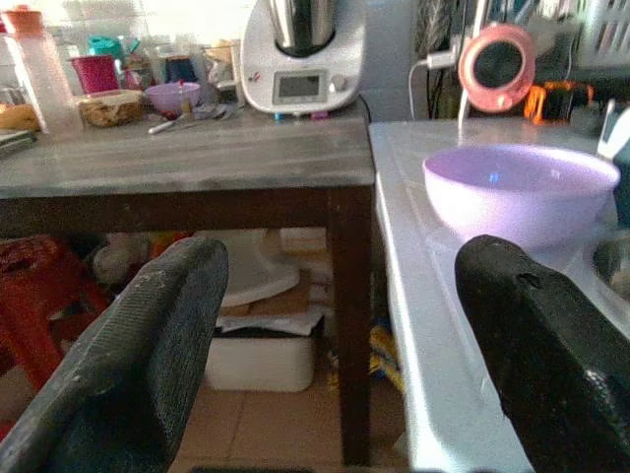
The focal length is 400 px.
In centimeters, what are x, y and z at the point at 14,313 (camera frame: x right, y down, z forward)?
(-63.5, 16.8, 83.1)

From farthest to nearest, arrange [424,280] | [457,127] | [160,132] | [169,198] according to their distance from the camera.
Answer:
[160,132] > [457,127] > [169,198] > [424,280]

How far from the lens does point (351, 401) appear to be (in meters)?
0.786

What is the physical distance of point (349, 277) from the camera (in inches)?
24.80

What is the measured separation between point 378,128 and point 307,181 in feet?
0.978

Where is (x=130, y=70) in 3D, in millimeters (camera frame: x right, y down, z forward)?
(-507, -446, 1080)

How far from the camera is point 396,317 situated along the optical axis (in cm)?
26.8

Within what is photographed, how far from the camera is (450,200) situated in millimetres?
287

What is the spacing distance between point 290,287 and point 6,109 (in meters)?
0.785

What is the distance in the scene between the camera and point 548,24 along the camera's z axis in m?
0.732

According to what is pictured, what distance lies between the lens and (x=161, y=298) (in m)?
0.067

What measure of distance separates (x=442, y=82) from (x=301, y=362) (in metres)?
0.789

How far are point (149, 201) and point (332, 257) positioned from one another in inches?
11.06

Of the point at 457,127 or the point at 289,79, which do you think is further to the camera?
the point at 289,79

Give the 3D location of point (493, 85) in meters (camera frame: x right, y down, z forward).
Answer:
(0.329, -0.275, 0.732)

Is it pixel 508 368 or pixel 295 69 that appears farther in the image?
pixel 295 69

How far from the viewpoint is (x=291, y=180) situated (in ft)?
1.759

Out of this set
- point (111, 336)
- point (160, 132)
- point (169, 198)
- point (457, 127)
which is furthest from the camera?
point (160, 132)

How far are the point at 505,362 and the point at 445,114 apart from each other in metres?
1.042

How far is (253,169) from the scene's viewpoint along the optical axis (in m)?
0.568

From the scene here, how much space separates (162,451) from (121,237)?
128.6 centimetres

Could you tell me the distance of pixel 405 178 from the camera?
0.492m

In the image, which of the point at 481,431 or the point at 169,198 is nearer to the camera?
the point at 481,431
